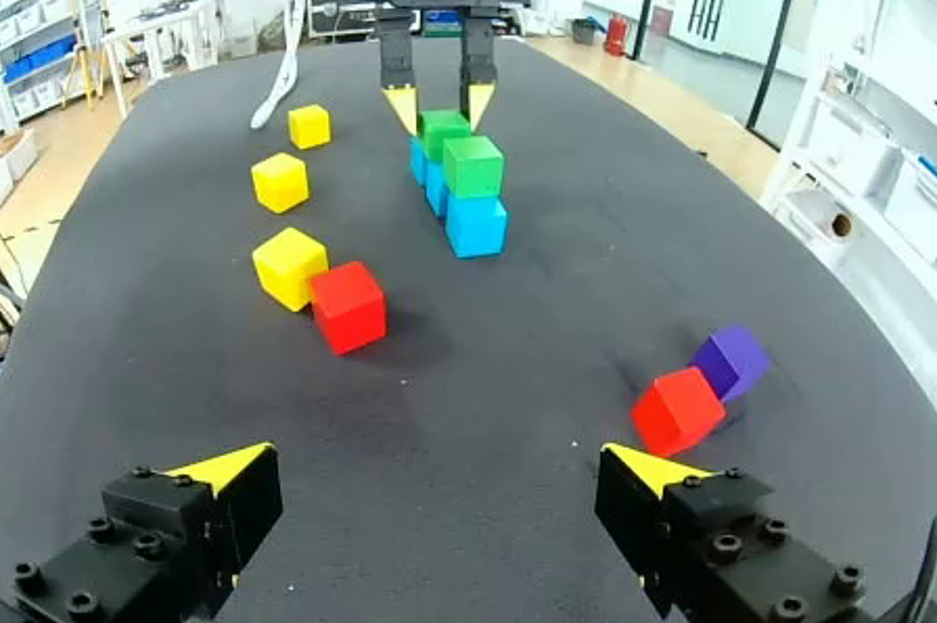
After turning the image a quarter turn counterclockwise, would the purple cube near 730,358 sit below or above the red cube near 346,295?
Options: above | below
above
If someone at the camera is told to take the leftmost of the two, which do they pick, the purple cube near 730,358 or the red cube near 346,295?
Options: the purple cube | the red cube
the red cube
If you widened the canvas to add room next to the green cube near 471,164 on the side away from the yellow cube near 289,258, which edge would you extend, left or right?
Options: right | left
right
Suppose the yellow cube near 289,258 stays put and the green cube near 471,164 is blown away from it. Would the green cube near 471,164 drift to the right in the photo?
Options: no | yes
yes
